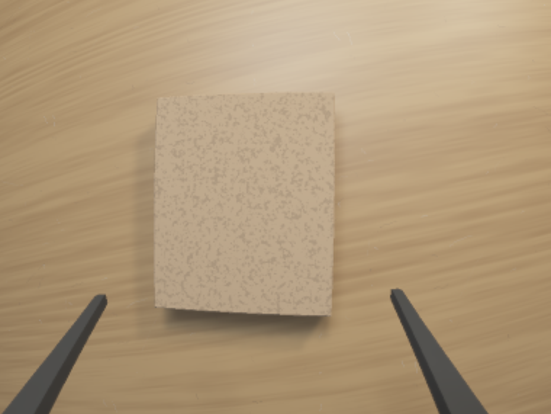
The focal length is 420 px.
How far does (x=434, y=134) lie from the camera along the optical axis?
262mm

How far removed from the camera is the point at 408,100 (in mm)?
263

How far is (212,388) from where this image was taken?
276 mm

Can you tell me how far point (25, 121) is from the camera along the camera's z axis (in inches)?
11.56

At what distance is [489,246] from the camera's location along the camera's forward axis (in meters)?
0.26

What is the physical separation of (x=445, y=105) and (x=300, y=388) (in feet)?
0.71

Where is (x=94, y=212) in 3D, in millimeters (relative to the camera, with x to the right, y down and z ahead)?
(-131, 3, 286)

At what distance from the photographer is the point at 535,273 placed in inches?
9.95

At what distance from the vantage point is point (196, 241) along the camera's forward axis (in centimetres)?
24.9

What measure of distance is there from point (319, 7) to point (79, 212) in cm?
22.7

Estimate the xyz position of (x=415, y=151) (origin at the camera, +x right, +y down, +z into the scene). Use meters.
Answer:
(0.091, -0.037, 0.263)

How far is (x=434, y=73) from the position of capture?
0.26 metres

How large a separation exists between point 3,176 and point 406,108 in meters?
0.31
